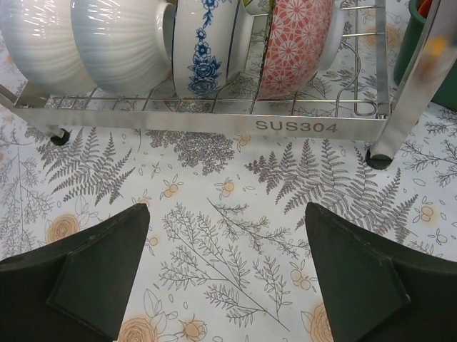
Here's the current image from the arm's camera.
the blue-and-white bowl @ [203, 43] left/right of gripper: left
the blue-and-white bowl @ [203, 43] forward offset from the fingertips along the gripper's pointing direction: 0.134m
